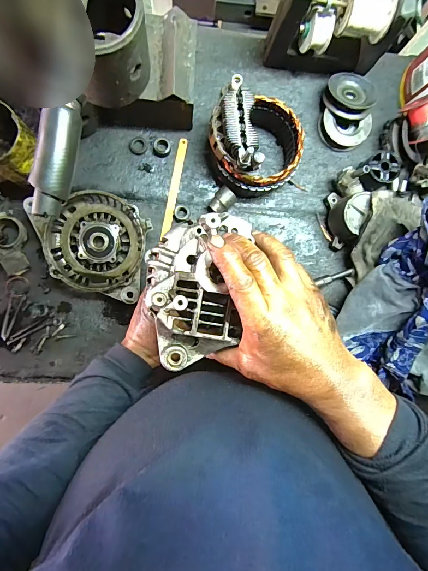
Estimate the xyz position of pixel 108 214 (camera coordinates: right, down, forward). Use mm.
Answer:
(-158, -106, 478)

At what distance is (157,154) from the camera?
495 millimetres

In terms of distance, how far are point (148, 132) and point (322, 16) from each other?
11.23 inches

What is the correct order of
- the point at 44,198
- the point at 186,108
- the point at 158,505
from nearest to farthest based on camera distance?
the point at 158,505, the point at 44,198, the point at 186,108

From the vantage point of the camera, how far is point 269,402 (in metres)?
0.297

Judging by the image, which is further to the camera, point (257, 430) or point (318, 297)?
point (318, 297)

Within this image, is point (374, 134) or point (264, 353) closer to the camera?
point (264, 353)

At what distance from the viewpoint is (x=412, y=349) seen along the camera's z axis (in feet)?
1.530

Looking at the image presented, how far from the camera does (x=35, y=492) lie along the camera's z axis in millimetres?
291

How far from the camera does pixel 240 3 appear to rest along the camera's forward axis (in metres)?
0.690

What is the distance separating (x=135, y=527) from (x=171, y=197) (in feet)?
1.376

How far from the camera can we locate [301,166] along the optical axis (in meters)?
0.520

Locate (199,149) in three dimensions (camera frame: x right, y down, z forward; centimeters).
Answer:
(-2.3, -21.7, 50.8)

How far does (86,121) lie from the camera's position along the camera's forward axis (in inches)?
17.35

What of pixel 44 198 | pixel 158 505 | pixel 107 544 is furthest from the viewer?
pixel 44 198

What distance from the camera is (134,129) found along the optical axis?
493 millimetres

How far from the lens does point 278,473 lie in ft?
0.744

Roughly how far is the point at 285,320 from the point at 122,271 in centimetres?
30.3

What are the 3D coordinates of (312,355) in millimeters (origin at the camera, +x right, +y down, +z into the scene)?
(83, 59, 269)

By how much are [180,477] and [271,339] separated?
121mm

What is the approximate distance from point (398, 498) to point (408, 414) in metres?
0.068

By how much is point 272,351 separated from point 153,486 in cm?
13.1

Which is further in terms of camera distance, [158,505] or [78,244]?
[78,244]
